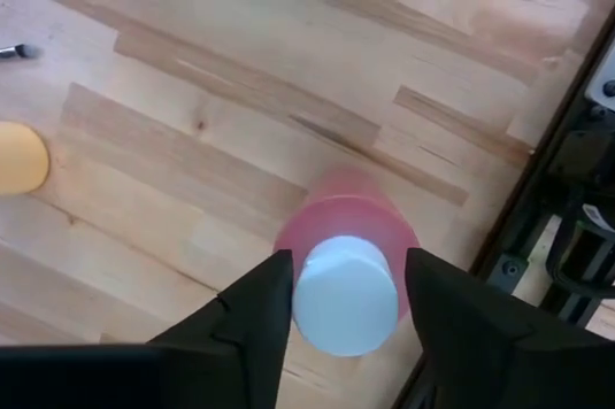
If you sort the pink paint bottle @ (x=345, y=294) and the yellow bottle @ (x=0, y=148) by x ascending, which is at index 0, the pink paint bottle @ (x=345, y=294) or the yellow bottle @ (x=0, y=148)? The yellow bottle
Along the camera's left-right direction, which way would the yellow bottle @ (x=0, y=148) have to move to get farther from the pink paint bottle @ (x=345, y=294): left or right? Left
Suppose you tipped the photo onto its side so its top edge faced right. Which of the yellow bottle @ (x=0, y=148) or the pink paint bottle @ (x=345, y=294) would sit nearer the left edge? The pink paint bottle
If the two were slid sideways, each keeping its distance from the camera, until they overlapped in the picture, which of the yellow bottle @ (x=0, y=148) or the pink paint bottle @ (x=345, y=294) would be on top? The pink paint bottle
